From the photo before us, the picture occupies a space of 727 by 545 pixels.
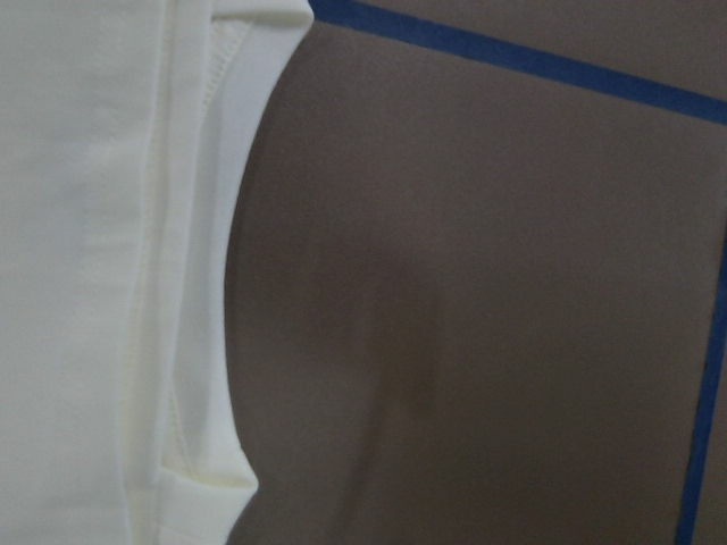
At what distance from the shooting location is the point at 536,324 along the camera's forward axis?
0.213 m

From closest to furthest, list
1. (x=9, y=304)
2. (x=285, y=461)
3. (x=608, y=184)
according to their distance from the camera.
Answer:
1. (x=9, y=304)
2. (x=285, y=461)
3. (x=608, y=184)

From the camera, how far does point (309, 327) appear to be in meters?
0.191

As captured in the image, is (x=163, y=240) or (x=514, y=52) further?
(x=514, y=52)

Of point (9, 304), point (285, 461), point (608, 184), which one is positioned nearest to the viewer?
point (9, 304)

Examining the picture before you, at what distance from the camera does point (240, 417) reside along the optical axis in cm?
18.7

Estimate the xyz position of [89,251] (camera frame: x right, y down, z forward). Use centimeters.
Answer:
(-8.9, -0.6, 17.0)

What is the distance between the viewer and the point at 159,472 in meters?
0.179

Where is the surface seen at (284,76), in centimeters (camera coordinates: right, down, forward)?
(-2.8, -6.8, 18.3)

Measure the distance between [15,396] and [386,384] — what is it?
0.408 feet

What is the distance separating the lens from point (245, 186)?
0.599 feet

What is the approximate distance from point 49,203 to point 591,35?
0.690 ft

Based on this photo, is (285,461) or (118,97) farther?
(285,461)

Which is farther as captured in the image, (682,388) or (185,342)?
(682,388)

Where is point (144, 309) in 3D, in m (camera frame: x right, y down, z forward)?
(-0.073, 0.013, 0.175)

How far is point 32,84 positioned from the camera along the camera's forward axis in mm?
163

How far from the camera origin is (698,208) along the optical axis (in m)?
0.230

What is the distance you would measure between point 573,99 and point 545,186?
3.7 centimetres

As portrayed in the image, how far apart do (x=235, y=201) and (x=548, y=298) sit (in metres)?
0.129

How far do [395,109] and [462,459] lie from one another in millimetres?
138

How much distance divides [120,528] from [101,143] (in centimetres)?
12.9

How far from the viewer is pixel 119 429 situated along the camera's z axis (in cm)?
17.6

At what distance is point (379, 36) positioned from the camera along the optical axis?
7.47 inches
